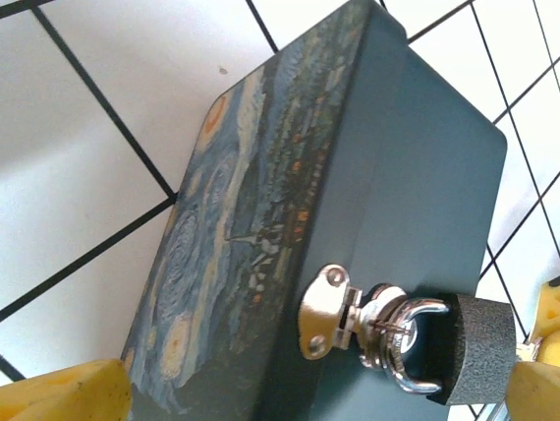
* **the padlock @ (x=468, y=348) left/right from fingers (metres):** right 0.040
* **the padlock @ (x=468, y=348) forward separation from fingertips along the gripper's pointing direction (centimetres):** 1.1
